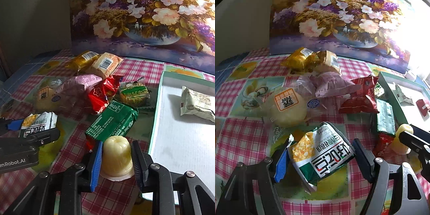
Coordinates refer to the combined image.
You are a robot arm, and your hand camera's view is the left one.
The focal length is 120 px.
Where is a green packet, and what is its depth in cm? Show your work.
Location: (113, 124)
Edges: (100, 113), (126, 134)
Span in pixels = sqrt((126 - 100)^2 + (134 - 113)^2) = 33 px
Actual span ≈ 4.7 cm
Depth = focal length * actual span / span in pixels = 120 * 4.7 / 33 = 17.1 cm
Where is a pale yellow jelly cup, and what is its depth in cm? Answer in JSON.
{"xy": [116, 155], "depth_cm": 10.9}
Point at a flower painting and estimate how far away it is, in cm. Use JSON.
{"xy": [152, 19], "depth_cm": 25.8}
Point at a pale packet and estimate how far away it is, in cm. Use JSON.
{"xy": [196, 107], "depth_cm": 16.8}
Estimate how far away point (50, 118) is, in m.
0.171
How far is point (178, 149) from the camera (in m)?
0.149
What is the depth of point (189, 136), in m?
0.158
